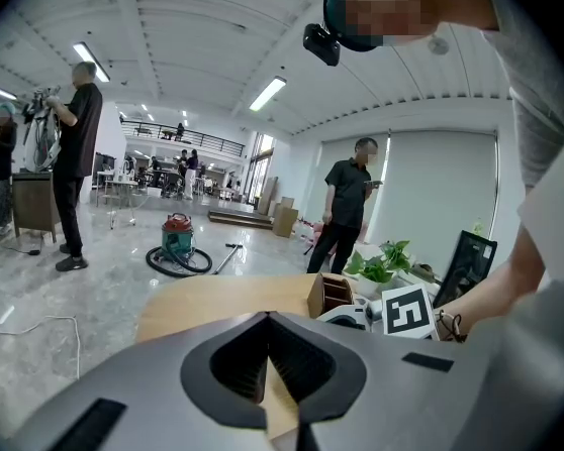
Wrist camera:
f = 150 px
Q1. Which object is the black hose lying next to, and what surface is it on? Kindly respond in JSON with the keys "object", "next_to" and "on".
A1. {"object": "black hose", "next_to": "vacuum cleaner", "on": "floor"}

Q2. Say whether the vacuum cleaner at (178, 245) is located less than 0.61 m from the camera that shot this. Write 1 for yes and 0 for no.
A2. 0

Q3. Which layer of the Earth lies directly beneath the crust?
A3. The mantle lies directly beneath the Earth's crust.

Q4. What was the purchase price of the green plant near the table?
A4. The price of the plant cannot be determined from the photo.

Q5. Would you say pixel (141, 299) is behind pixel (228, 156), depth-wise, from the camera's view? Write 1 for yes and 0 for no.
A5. 0

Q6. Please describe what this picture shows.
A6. The picture shows a spacious indoor workspace with a shiny floor, seen from behind a dark gripper, with a wooden table in front, several people standing about, and a balcony with railings in the background.

